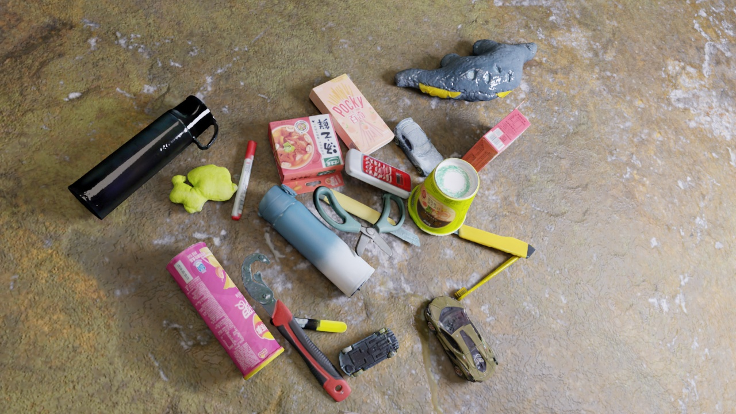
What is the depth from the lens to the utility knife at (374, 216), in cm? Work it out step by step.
Edge pixels: (322, 196), (420, 244)
True size across the line of sight ≈ 19.2 cm
Size in the image = √((420 - 322)² + (244 - 196)²) = 109 px
Focal length ≈ 530 px
Depth = focal length · true size / size in the image = 530 · 19.2 / 109 = 93.4 cm
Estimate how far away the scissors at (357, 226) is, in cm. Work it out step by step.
Edge pixels: (316, 209), (404, 209)
True size across the line of sight ≈ 15.3 cm
Size in the image = 404 - 316 = 88 px
Depth = focal length · true size / size in the image = 530 · 15.3 / 88 = 92.1 cm
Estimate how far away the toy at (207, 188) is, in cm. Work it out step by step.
Edge pixels: (169, 200), (231, 176)
True size across the line of sight ≈ 10.9 cm
Size in the image = √((231 - 169)² + (200 - 176)²) = 66 px
Depth = focal length · true size / size in the image = 530 · 10.9 / 66 = 87.5 cm
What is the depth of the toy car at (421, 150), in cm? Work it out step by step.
Edge pixels: (398, 122), (433, 168)
True size across the line of sight ≈ 11.0 cm
Size in the image = √((433 - 398)² + (168 - 122)²) = 58 px
Depth = focal length · true size / size in the image = 530 · 11.0 / 58 = 100.5 cm
